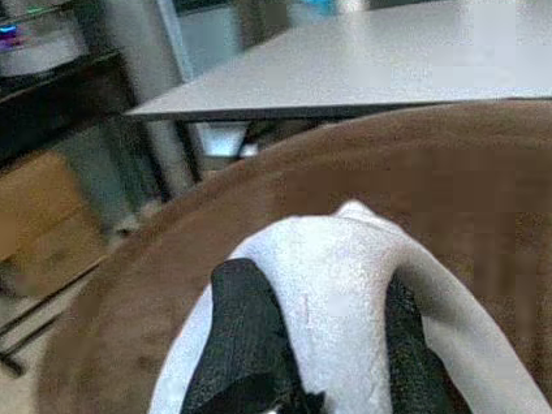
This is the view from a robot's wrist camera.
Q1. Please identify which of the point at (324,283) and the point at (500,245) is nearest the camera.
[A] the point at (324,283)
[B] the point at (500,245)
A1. [A]

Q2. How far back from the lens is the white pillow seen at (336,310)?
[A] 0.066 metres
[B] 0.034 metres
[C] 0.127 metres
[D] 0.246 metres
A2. [A]

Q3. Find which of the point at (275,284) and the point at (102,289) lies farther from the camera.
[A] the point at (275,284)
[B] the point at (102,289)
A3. [B]

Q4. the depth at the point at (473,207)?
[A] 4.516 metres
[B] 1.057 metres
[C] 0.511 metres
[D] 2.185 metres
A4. [C]

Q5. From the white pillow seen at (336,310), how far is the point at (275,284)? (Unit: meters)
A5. 0.010 metres

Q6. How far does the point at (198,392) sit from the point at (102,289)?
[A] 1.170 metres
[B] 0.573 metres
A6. [B]

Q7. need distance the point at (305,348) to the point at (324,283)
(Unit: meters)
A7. 0.010 metres

